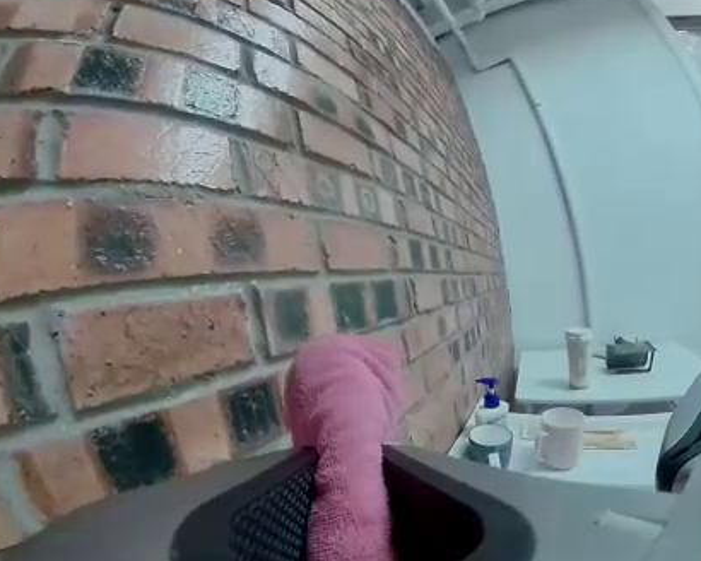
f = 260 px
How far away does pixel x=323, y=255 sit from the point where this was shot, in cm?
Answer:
23.6 centimetres.
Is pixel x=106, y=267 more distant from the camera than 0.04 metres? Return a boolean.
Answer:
true
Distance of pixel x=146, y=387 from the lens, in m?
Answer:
Looks like 0.108 metres.
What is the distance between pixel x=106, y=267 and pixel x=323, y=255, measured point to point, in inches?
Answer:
It comes to 6.5 inches.
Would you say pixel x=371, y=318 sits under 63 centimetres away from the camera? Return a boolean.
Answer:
true
